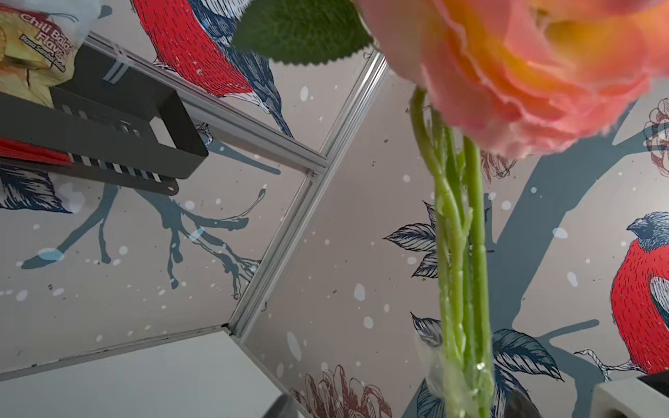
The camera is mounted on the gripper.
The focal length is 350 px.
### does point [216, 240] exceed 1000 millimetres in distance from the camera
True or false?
False.

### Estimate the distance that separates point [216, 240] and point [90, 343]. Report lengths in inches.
roughly 9.5 inches

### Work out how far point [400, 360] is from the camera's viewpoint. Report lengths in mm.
Roughly 705 millimetres.

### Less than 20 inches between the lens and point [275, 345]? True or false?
False.

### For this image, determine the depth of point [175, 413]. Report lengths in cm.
It's about 60.6 centimetres away.

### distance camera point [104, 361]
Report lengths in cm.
I'd estimate 63.7 centimetres.

